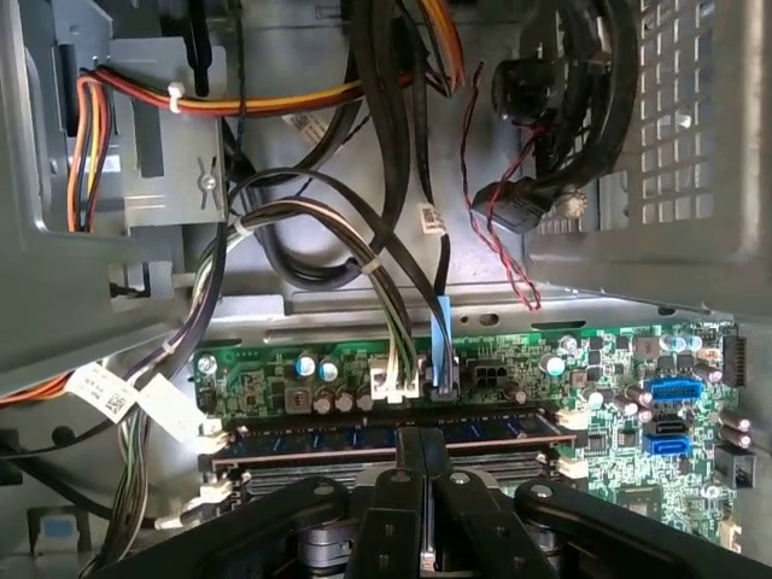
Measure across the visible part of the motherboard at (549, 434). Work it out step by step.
Physical size ≈ 22.2 cm
Endpoints: (233, 434), (748, 434)
Size in the image = 748 - 233 = 515 px
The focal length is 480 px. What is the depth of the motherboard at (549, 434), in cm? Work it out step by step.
Depth = focal length × physical size / size in the image = 480 × 22.2 / 515 = 20.7 cm
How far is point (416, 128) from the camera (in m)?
0.205
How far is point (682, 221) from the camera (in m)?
0.105
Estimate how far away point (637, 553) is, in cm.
8.5
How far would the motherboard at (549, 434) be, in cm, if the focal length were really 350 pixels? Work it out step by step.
Depth = focal length × physical size / size in the image = 350 × 22.2 / 515 = 15.1 cm
